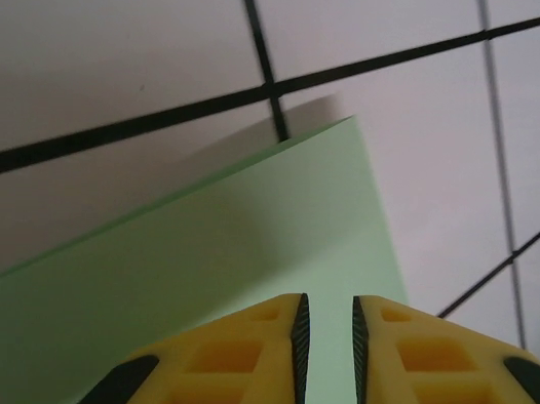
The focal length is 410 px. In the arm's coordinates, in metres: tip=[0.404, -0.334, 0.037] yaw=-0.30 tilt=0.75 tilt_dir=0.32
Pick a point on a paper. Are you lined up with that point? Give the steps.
Paper: at (236, 256)
Spot straight below the gripper: (279, 285)
Error right in the image ≈ -0.012 m
Error up in the image ≈ 0.010 m
Image right, in the arm's axes = (cos(yaw), sin(yaw)) = (cos(-0.30), sin(-0.30)) = (0.955, -0.296)
Image up, in the arm's axes = (-sin(yaw), cos(yaw)) = (0.296, 0.955)
Move = error right × image right + error up × image up = -0.012 × (0.955, -0.296) + 0.010 × (0.296, 0.955) = (-0.009, 0.013) m
Goal = tip + move = (0.404, -0.334) + (-0.009, 0.013) = (0.395, -0.321) m
Distance to move = √((-0.009)² + 0.013²) = 0.016 m
Lined up (within 0.02 m)? 0.016 < 0.02, so yes
